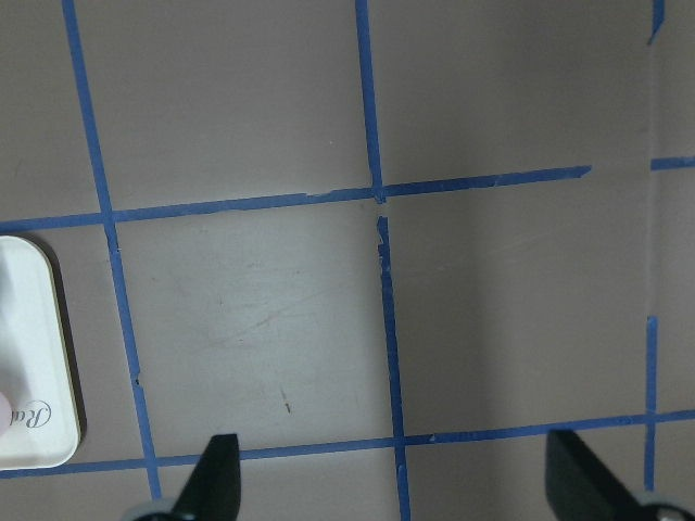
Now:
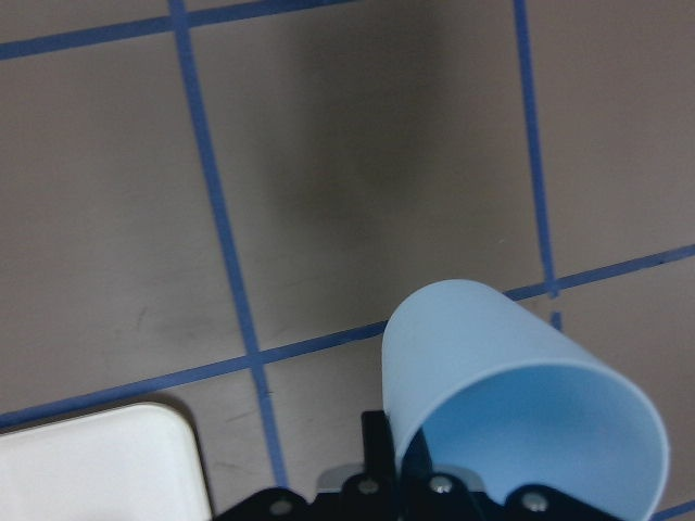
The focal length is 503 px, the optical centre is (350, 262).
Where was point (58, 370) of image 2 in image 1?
out of view
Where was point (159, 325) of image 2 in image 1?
[30, 174]
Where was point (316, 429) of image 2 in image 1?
[159, 288]
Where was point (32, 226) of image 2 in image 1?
out of view
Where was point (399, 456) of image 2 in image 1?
on the gripper
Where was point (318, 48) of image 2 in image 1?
out of view
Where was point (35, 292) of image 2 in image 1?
out of view
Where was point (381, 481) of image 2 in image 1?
on the gripper
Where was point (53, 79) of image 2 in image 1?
out of view
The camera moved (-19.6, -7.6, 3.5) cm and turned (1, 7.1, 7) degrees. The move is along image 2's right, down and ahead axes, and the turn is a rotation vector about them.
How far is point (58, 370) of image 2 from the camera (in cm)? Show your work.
In image 1: out of view, so can't triangulate
Depth ≈ 35.1 cm
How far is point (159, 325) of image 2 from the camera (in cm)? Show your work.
In image 1: (30, 174)
Lens distortion: small
Corrected for the turn = (30, 174) rotated by (-1, -7.1, -7) degrees = (-74, 222)
Shift in x = -74 - 159 = -233 px
Pixels from centre = -74 - 350 = -424 px
Depth = (focal length · move right - pixels from centre · move ahead) / shift = (503 · (-19.6) - (-424) · 3.5) / (-233) = (-9858.8 - (-1484)) / (-233) = -8374.8 / (-233) = 35.9 cm
